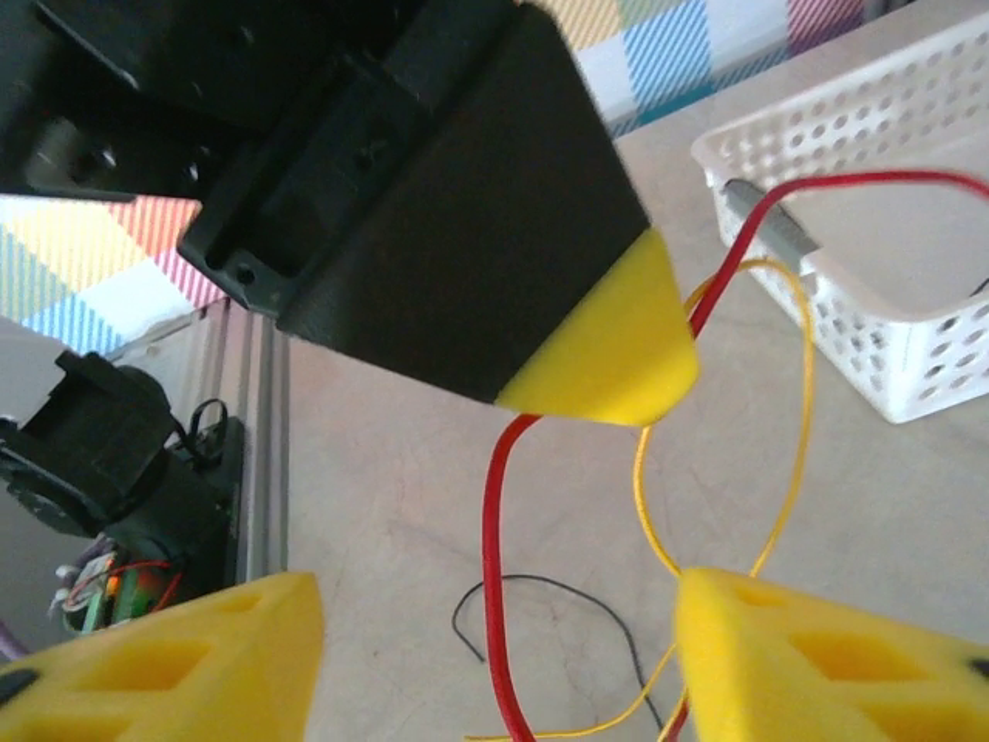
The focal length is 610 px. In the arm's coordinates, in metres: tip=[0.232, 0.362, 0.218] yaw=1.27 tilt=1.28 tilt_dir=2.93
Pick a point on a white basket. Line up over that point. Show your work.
White basket: at (901, 325)
Where the gripper would land: below the picture
Gap right in the picture ≈ 0.139 m
Gap up in the picture ≈ 0.149 m
Picture right, in the arm's axes = (cos(yaw), sin(yaw)) = (cos(1.27), sin(1.27)) = (0.296, 0.955)
Picture up, in the arm's axes = (-sin(yaw), cos(yaw)) = (-0.955, 0.296)
Move = gap right × picture right + gap up × picture up = 0.139 × (0.296, 0.955) + 0.149 × (-0.955, 0.296) = (-0.101, 0.177) m
New position = tip + move = (0.232, 0.362) + (-0.101, 0.177) = (0.131, 0.539) m
Distance to move = √((-0.101)² + 0.177²) = 0.204 m
Lined up before the move (within 0.02 m)? 0.204 ≥ 0.02, so no
